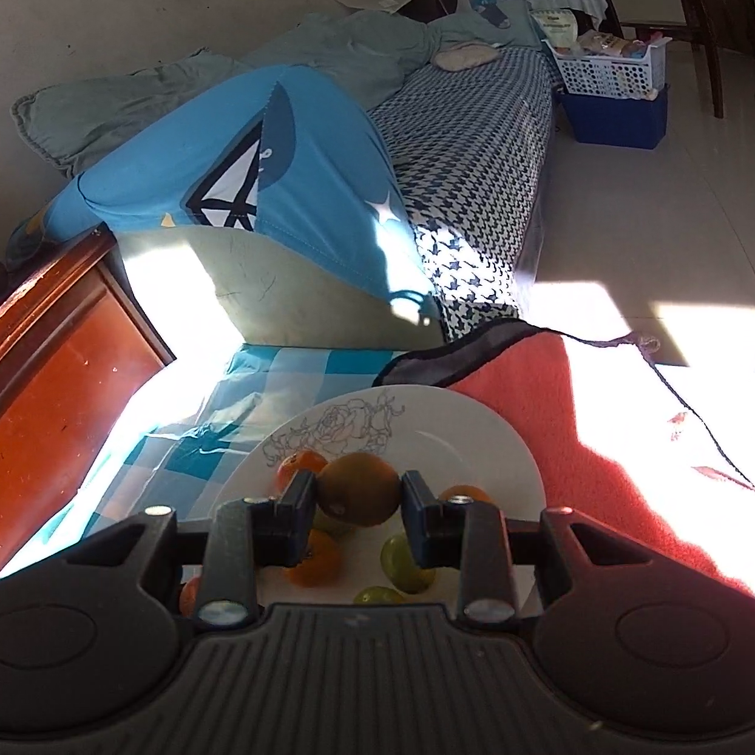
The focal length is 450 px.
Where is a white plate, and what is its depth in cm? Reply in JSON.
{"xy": [437, 433], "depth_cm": 26.1}
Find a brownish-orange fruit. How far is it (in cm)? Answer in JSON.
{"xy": [360, 490], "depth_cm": 13.2}
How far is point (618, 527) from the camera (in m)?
0.17
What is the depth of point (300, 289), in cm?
35.8
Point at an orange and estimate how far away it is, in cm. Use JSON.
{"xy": [319, 570], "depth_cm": 20.7}
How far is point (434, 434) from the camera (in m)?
0.26
